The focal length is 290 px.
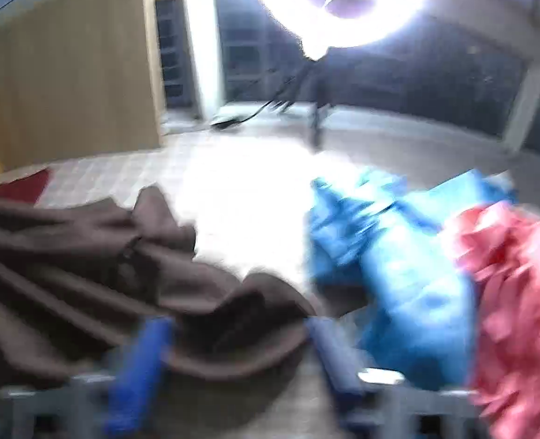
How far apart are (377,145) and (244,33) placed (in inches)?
14.42

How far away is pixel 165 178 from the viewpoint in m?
0.460

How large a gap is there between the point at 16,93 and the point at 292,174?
653 mm

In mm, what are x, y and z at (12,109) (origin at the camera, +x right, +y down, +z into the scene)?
(-595, -289, 431)

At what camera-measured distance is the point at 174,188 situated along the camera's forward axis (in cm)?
44.1

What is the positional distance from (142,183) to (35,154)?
37.0cm

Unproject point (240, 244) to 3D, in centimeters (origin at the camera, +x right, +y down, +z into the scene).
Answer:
(-3.7, 3.2, 36.1)

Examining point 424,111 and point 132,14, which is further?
point 424,111

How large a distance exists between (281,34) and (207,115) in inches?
9.75

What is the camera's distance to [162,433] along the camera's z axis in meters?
0.196

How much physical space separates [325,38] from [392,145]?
0.264 meters

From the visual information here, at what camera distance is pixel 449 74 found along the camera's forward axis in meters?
0.555

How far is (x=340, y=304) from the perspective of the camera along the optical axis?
12.02 inches

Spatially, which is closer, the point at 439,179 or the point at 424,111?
the point at 439,179

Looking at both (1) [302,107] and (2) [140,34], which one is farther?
(1) [302,107]

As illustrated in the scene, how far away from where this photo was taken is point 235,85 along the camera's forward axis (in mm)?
611

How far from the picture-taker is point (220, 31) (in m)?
0.513

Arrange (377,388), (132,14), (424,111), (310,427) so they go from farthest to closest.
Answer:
1. (424,111)
2. (132,14)
3. (310,427)
4. (377,388)

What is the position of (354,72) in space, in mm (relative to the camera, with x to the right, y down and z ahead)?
(204, -344, 584)

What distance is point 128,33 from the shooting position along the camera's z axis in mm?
396

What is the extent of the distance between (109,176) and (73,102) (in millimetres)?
200

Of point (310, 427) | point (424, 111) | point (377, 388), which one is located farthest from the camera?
point (424, 111)

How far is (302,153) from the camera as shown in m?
0.517
